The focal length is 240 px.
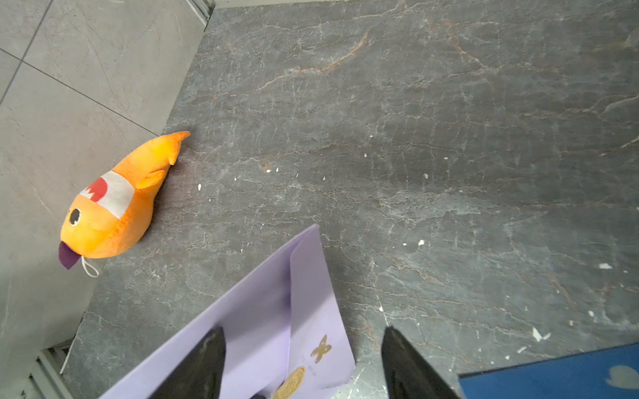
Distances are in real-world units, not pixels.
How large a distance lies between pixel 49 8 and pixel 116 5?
9.3 centimetres

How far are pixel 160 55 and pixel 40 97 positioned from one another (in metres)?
0.205

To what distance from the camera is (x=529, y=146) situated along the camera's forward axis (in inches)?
9.85

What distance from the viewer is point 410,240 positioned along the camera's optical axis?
263 mm

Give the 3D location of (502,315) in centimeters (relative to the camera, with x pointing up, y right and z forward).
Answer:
(-9.7, 16.3, 22.5)

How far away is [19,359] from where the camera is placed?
0.384 meters

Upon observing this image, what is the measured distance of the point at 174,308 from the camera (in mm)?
337

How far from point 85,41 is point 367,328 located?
56.6 cm

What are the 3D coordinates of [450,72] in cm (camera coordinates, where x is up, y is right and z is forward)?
(13.8, 15.2, 29.2)

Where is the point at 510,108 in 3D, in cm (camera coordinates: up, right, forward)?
(8.9, 19.8, 26.4)

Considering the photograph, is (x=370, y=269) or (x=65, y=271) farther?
(x=65, y=271)

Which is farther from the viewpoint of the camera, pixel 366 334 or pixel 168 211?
pixel 168 211

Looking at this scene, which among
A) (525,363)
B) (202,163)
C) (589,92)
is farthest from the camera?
(202,163)

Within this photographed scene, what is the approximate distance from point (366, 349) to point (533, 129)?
265mm

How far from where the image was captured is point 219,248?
1.105 ft

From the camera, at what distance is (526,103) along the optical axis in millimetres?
260

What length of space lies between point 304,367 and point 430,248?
17.0cm

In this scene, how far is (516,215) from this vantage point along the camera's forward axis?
0.240 m

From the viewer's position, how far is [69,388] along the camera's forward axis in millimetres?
367

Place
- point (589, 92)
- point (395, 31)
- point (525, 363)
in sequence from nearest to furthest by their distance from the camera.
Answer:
point (525, 363) → point (589, 92) → point (395, 31)

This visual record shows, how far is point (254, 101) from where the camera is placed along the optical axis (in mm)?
380

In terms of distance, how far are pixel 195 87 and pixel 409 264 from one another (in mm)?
450

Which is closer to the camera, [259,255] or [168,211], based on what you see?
[259,255]
